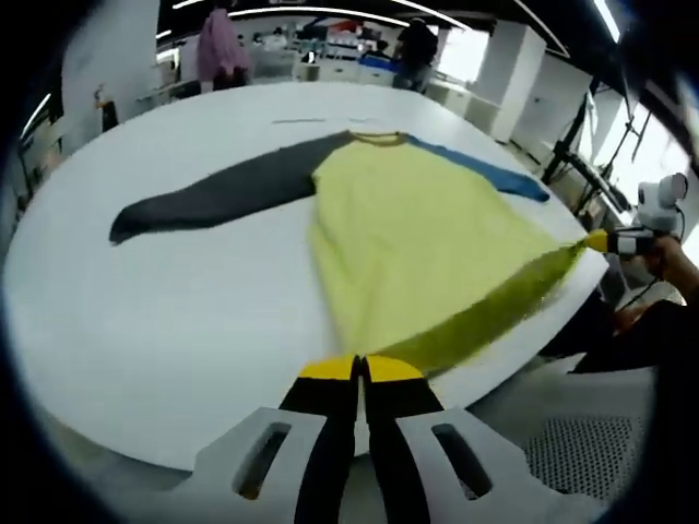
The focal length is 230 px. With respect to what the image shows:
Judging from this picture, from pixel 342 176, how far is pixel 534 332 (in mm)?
317

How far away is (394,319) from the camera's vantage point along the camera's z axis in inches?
7.23

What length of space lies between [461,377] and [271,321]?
16.6cm

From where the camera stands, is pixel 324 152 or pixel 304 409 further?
pixel 324 152

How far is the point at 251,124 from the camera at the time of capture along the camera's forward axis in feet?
1.36

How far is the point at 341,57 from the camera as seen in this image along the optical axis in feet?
11.97

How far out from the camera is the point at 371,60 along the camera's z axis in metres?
1.99

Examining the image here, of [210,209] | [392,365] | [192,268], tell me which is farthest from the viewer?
[210,209]

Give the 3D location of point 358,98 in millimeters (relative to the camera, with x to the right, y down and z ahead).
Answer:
(-2, -535, 657)

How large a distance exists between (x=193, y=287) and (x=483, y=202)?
411mm

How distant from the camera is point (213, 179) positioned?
27.4 cm

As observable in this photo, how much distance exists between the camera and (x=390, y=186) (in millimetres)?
312

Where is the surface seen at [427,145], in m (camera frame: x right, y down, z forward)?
(0.145, -0.236, 0.440)

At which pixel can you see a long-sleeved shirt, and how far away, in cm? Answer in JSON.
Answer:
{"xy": [421, 229], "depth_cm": 26.6}

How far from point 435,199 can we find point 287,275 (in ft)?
0.75

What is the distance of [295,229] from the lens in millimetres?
239

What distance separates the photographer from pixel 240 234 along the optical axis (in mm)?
222

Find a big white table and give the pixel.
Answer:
(164,317)

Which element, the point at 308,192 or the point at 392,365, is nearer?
the point at 392,365
